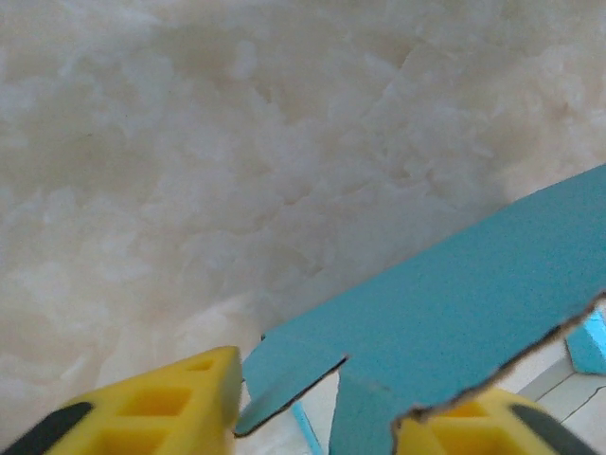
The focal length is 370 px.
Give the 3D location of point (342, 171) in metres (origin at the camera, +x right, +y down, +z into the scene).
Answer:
(0.029, -0.038, 0.236)

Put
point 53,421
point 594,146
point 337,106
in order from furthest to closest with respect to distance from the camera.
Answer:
point 594,146 > point 337,106 > point 53,421

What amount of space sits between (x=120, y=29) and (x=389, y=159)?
179 millimetres

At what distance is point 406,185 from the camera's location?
0.246 metres

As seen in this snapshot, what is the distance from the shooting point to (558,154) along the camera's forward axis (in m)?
0.280

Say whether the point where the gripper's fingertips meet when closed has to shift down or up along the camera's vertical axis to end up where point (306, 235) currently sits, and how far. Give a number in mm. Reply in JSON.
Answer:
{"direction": "up", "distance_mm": 31}

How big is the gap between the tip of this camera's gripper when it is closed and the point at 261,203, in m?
0.140

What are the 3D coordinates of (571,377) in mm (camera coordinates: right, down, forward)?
(196, 105, 263)

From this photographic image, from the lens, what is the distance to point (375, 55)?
0.819 ft

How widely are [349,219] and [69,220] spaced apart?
0.521 feet

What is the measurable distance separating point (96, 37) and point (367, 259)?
205 mm

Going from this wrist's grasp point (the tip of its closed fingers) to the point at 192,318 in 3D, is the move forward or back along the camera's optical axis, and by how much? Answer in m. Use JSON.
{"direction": "forward", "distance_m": 0.113}

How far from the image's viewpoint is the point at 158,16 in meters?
0.217

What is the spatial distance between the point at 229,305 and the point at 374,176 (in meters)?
0.121

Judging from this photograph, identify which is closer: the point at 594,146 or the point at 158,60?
the point at 158,60

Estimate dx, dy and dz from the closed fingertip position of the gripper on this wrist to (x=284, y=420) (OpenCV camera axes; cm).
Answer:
(-0.8, 7.5, 12.0)

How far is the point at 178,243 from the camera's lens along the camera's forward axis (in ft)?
0.686

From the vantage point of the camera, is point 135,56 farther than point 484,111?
No

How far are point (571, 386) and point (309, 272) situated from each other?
0.688ft

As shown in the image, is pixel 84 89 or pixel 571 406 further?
pixel 571 406

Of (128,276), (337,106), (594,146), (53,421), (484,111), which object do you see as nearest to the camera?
(53,421)

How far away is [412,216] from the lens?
0.804ft

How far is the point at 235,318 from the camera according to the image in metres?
0.212

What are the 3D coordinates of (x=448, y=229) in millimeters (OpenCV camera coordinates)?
(102, -1, 251)

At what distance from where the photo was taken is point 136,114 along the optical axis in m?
0.210

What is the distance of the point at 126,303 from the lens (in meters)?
0.200

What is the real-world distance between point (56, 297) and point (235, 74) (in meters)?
0.160
